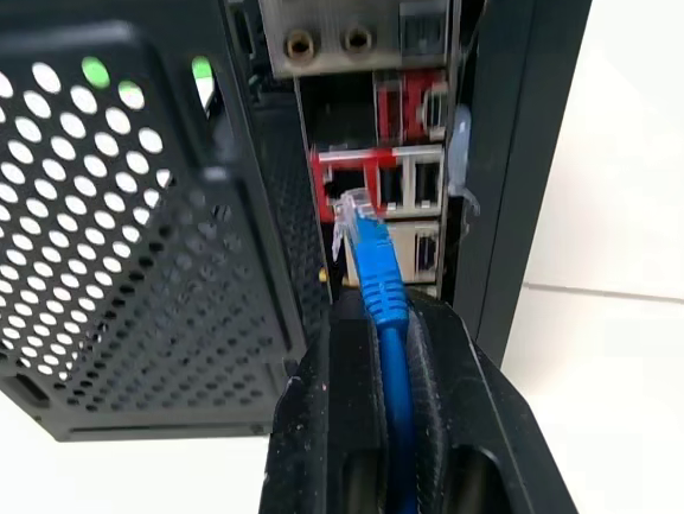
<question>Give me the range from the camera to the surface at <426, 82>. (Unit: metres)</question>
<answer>It's 0.091 metres away.</answer>
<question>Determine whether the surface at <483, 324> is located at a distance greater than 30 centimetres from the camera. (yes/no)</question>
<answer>No.</answer>
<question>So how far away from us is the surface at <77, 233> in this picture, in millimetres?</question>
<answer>Its depth is about 116 millimetres.</answer>
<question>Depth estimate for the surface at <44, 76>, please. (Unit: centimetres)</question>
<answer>Around 9.0 centimetres.</answer>
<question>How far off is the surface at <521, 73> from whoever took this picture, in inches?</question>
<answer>Approximately 3.6 inches.</answer>
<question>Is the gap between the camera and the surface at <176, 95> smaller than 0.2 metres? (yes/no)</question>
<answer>Yes.</answer>
